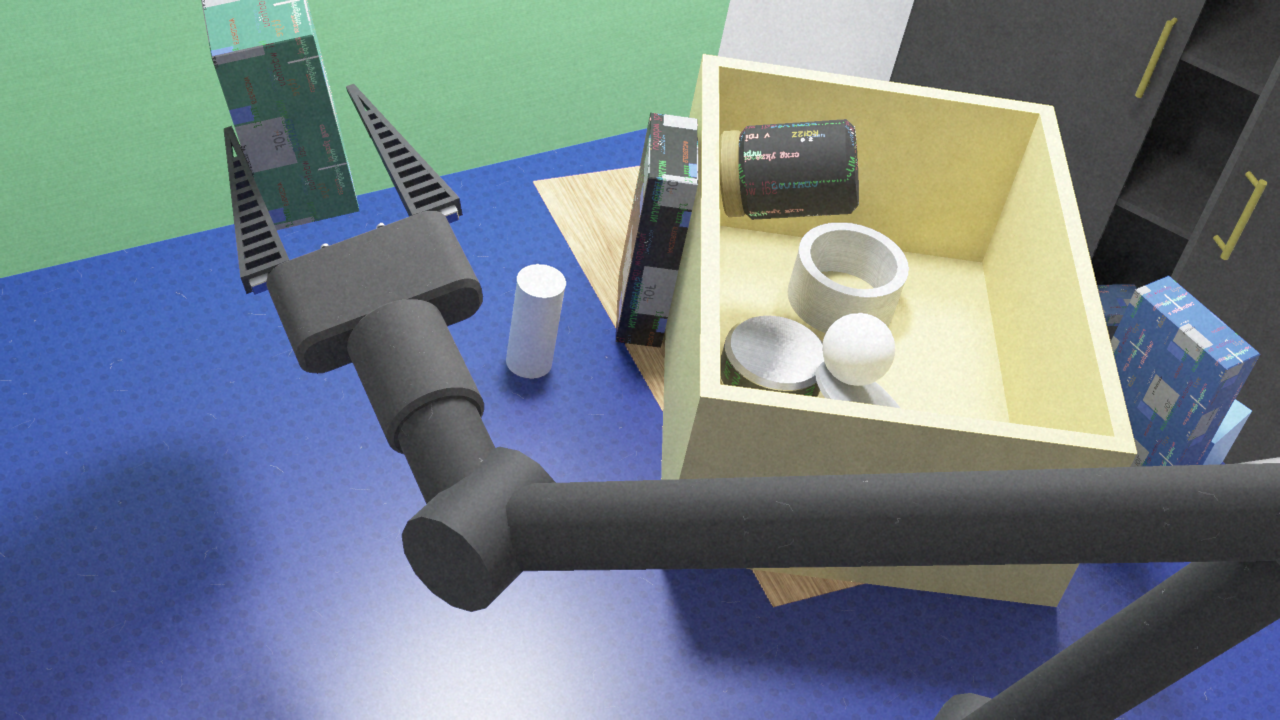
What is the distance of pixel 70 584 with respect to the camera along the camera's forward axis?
1.16 meters

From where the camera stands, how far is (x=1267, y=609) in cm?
81.9

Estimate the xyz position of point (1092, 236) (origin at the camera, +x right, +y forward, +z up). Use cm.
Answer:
(73.4, 279.9, 20.0)

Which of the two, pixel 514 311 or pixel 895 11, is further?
pixel 895 11

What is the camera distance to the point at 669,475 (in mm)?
1261

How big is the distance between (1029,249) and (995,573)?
30.3cm

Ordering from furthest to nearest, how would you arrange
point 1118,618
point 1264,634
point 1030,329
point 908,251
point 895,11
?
point 895,11
point 908,251
point 1030,329
point 1264,634
point 1118,618

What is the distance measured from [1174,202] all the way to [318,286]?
208.8cm

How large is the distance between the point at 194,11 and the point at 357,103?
554mm

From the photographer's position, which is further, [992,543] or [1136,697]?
[1136,697]

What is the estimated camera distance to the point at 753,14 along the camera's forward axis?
11.543ft

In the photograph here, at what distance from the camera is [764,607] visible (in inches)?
48.89

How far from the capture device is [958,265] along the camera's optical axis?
155.1 cm

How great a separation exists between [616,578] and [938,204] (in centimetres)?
48.9

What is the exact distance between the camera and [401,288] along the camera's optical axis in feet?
3.16

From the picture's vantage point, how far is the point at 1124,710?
916 mm

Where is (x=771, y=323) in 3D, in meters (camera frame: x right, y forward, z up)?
(0.107, 1.403, 0.030)
